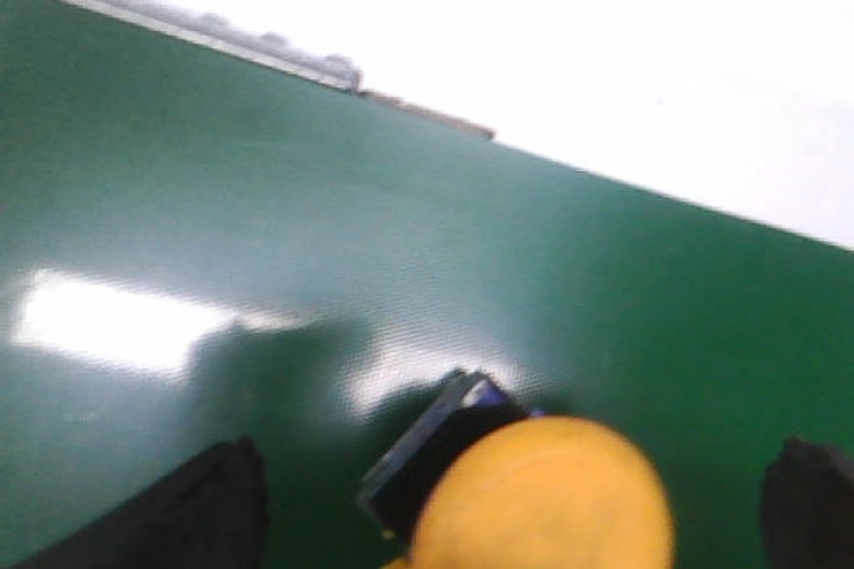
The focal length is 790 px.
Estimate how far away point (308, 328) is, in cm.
17.5
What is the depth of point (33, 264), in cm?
16.2
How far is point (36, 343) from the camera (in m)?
0.161
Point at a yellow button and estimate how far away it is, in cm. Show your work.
Location: (541, 552)
Edge pixels: (411, 556), (672, 556)
Size in the image = 672 - 411 = 261 px
Actual size ≈ 4.3 cm
Distance = focal length * actual size / size in the image = 790 * 4.3 / 261 = 13.0 cm
